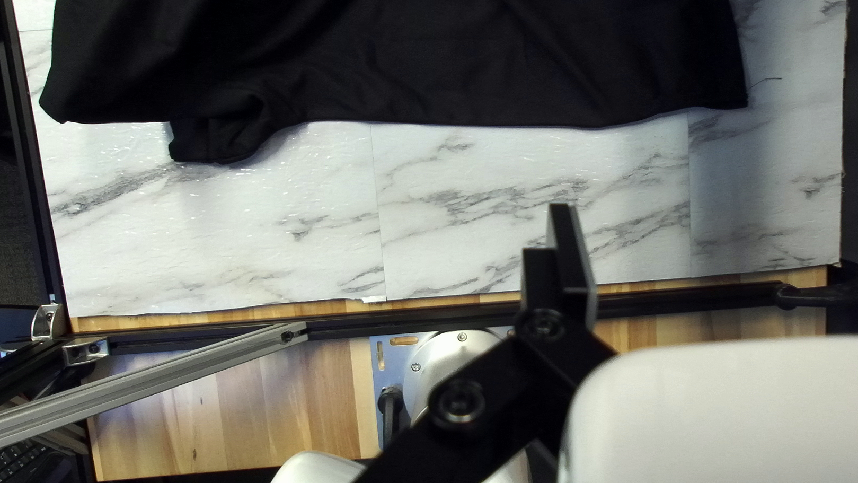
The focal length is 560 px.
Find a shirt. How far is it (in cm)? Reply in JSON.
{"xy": [424, 30], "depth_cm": 52.1}
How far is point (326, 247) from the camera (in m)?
0.549
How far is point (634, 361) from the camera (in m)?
0.074
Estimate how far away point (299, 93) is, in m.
0.524
